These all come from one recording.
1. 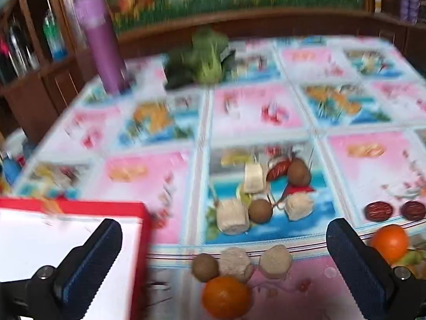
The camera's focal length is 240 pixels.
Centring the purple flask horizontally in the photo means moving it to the right.
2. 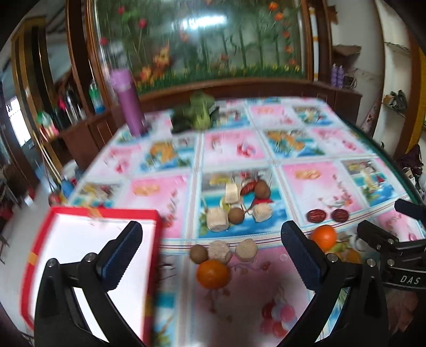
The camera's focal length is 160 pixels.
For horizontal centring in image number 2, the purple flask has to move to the right.
